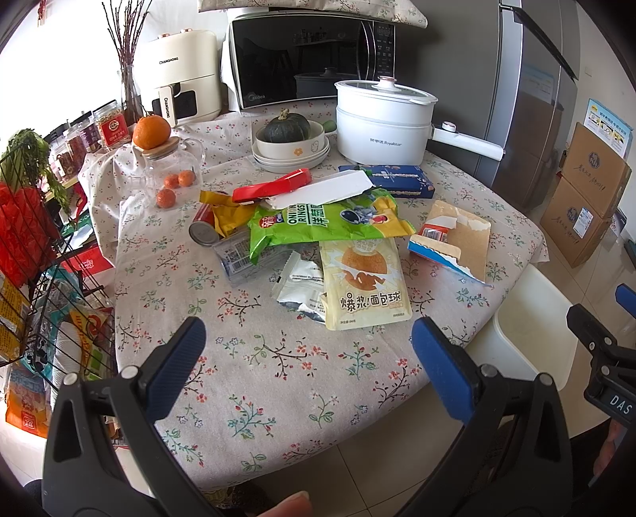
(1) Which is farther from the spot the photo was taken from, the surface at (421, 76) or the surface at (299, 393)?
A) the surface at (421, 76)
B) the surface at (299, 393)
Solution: A) the surface at (421, 76)
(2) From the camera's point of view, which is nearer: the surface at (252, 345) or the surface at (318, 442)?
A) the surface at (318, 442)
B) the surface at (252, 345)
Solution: A) the surface at (318, 442)
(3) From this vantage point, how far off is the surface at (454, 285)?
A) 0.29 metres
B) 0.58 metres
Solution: A) 0.29 metres
